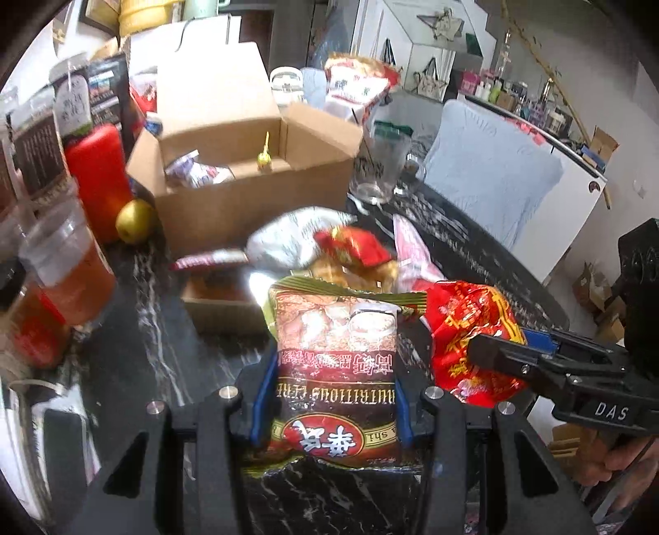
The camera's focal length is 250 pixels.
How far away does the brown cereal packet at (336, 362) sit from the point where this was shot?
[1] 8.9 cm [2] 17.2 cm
1
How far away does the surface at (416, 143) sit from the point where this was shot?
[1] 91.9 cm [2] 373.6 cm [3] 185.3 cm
3
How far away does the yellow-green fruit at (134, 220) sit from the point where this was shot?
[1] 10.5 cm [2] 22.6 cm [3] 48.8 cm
2
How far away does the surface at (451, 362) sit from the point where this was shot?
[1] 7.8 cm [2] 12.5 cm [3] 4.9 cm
2
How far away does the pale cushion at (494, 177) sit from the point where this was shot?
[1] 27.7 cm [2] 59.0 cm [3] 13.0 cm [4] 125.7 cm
2
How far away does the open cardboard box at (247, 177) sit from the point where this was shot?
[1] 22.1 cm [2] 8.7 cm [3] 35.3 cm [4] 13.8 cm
1
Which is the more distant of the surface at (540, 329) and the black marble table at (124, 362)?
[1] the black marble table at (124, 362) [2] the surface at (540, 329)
2
